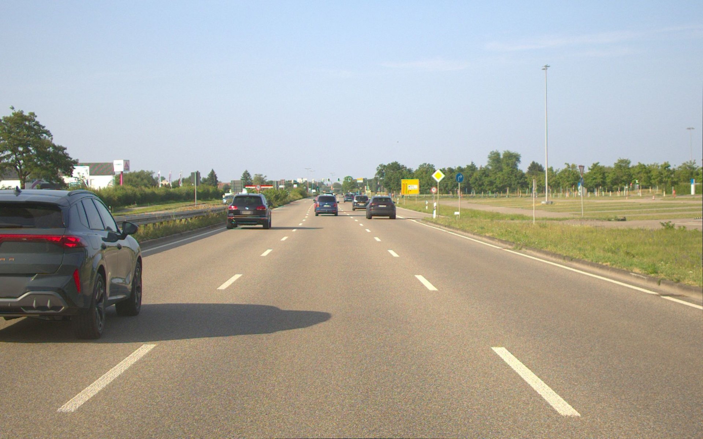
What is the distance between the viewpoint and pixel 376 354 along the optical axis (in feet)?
40.4

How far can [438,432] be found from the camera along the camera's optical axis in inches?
326

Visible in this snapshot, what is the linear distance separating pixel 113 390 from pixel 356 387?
1929 millimetres

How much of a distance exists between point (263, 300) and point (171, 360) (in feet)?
21.9

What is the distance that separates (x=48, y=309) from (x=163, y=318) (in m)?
4.06

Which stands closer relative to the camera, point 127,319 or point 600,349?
point 600,349

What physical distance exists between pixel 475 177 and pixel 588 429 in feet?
225

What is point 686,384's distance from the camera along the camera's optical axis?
34.6 ft

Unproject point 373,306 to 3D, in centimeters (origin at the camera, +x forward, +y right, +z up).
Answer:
(1773, 35, -128)

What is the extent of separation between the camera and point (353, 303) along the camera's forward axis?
711 inches

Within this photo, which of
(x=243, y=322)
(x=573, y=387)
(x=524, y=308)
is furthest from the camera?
(x=524, y=308)

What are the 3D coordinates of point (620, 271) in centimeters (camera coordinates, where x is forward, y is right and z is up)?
(2575, 556, -115)

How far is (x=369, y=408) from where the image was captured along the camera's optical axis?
907 centimetres

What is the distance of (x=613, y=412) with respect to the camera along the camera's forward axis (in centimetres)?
908

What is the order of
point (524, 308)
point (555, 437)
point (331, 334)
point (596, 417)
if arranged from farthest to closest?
point (524, 308) → point (331, 334) → point (596, 417) → point (555, 437)

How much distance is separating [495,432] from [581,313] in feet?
29.0

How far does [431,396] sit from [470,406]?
19.2 inches

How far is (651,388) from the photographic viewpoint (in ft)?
33.5

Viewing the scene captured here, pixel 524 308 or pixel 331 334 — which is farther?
pixel 524 308

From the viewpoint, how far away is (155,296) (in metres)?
18.9

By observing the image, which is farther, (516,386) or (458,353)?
(458,353)

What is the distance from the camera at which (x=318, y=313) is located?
16.4 meters

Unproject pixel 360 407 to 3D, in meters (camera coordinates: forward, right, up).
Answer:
(9.11, 0.08, -1.39)
